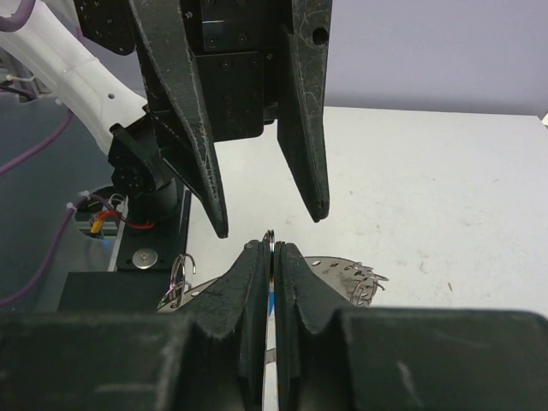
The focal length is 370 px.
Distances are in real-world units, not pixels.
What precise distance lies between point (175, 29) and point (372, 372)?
0.494 feet

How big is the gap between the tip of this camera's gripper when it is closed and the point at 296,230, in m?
0.374

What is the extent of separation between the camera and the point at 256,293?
0.102 metres

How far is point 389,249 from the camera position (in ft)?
1.693

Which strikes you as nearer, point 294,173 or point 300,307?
point 300,307

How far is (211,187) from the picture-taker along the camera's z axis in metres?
0.151

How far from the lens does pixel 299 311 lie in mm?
80

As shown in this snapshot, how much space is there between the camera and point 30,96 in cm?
64.0

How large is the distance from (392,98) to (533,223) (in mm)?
343

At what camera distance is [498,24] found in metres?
0.634

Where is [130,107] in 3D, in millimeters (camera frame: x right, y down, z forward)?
(-157, -108, 408)

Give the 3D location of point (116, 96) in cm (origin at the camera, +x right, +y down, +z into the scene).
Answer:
(-17.1, -11.9, 40.4)

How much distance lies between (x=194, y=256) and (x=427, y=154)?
446 mm

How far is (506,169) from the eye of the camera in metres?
0.656

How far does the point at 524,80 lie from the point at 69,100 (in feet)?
2.640

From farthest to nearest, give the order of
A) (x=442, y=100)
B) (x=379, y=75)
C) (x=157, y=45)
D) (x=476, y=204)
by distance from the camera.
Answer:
(x=442, y=100) > (x=379, y=75) > (x=476, y=204) > (x=157, y=45)

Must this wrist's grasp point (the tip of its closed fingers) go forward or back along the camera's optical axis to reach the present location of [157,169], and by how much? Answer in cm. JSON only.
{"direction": "forward", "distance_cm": 25.5}

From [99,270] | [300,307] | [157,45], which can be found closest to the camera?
[300,307]

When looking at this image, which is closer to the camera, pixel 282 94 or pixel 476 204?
pixel 282 94

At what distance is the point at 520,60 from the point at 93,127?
0.749 metres

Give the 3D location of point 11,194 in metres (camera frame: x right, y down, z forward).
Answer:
(-0.360, -0.015, 0.510)

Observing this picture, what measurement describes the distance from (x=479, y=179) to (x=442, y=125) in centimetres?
14.7

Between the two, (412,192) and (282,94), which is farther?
(412,192)

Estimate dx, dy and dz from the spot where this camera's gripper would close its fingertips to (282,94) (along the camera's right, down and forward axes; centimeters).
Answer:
(0.5, -7.3, 3.3)

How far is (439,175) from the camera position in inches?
24.56

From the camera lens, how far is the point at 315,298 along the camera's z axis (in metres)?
0.089

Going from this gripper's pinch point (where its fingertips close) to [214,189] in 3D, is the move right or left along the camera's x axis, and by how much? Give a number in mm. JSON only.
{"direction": "left", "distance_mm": 23}
